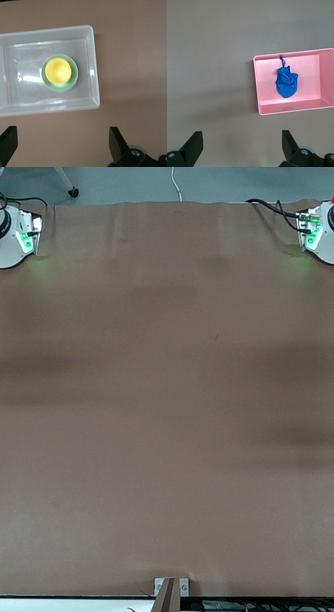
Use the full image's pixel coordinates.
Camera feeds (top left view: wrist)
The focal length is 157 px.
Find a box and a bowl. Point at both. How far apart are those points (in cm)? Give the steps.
Box: pixel (16, 83), depth ≈ 55.4 cm
Bowl: pixel (74, 81), depth ≈ 51.9 cm
Offset across the image ≈ 20.6 cm
Depth offset = 55.4 - 51.9 = 3.5 cm
Total distance = √(offset across the image² + depth offset²) = √(20.6² + 3.5²) = 20.9 cm
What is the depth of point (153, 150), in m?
0.541
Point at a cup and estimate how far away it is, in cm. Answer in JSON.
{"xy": [58, 70], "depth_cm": 51.6}
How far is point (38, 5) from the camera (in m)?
0.562
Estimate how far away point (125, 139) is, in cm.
54.3
